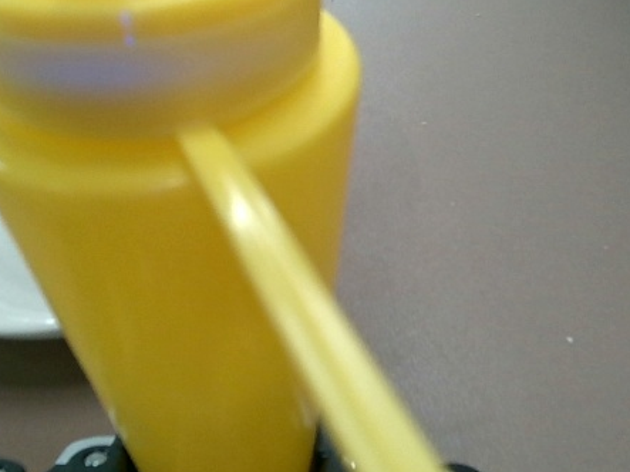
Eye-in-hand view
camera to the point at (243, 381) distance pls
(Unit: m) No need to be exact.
around 0.09 m
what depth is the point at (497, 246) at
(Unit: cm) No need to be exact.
around 21 cm
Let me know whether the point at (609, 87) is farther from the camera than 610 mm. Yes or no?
no
